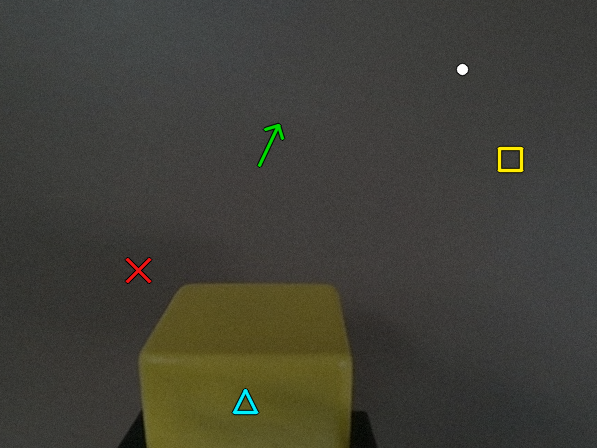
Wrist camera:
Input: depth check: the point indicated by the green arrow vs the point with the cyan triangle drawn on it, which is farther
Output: the point indicated by the green arrow
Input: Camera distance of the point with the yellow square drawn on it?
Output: 0.226 m
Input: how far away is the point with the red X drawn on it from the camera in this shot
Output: 0.233 m
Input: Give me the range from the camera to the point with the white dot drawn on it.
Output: 0.223 m
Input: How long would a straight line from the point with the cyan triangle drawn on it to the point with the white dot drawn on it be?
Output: 0.166 m
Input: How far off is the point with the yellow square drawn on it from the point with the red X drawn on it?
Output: 0.167 m
